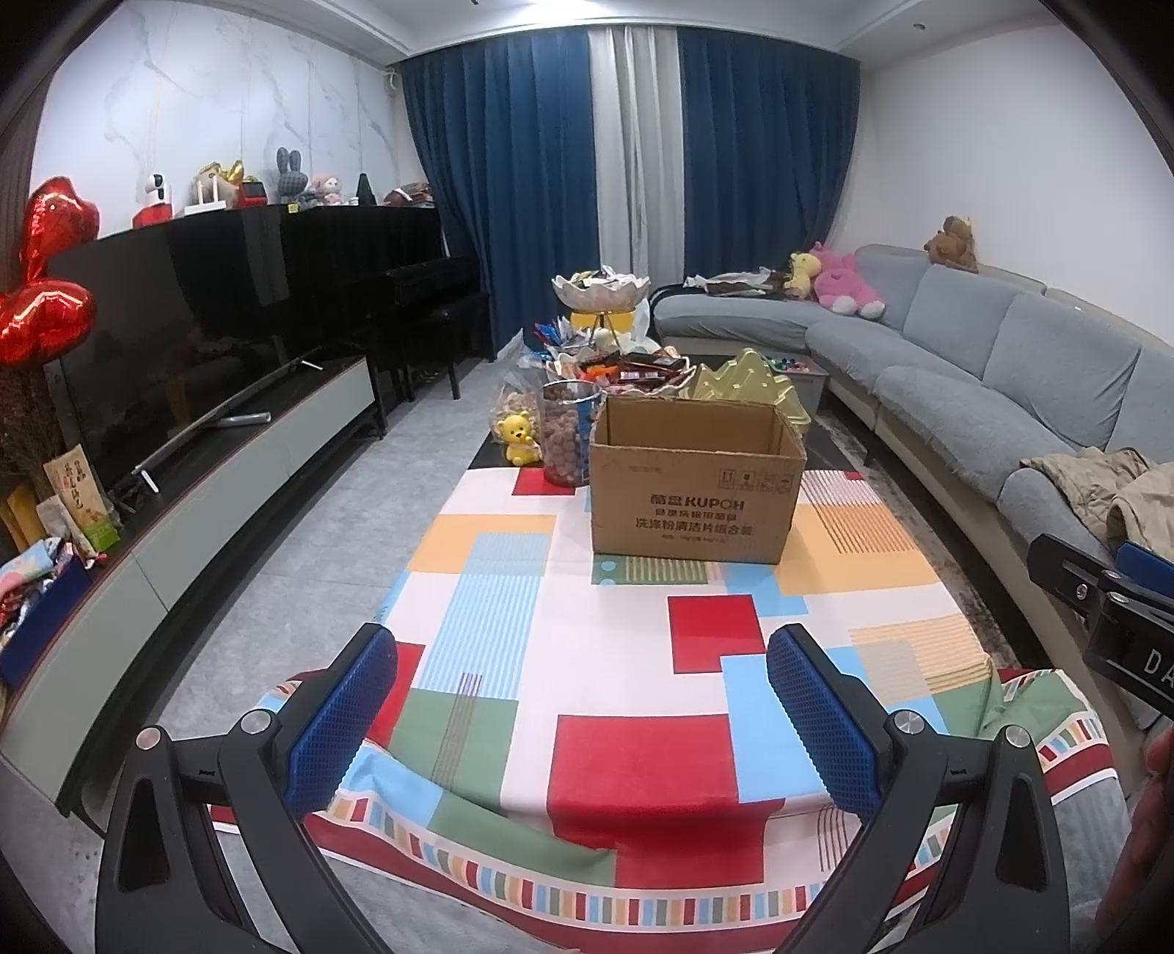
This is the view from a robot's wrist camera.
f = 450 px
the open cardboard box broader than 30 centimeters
No
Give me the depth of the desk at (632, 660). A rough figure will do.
42 centimeters
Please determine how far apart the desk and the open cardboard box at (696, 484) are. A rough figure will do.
19 centimeters
